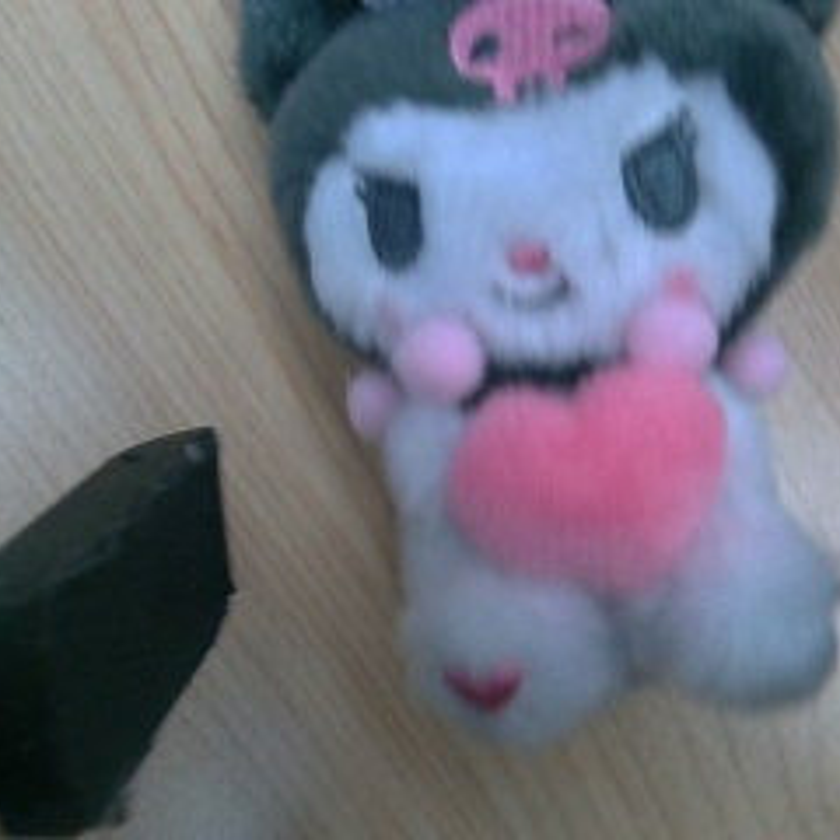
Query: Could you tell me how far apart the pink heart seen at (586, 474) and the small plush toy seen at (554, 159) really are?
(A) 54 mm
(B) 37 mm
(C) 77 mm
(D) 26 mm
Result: B
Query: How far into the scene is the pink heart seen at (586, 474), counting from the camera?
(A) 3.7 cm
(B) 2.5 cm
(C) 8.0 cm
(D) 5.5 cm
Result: C
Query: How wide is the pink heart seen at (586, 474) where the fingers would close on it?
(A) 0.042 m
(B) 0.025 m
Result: B
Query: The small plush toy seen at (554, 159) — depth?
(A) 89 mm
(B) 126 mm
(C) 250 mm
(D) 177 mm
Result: A
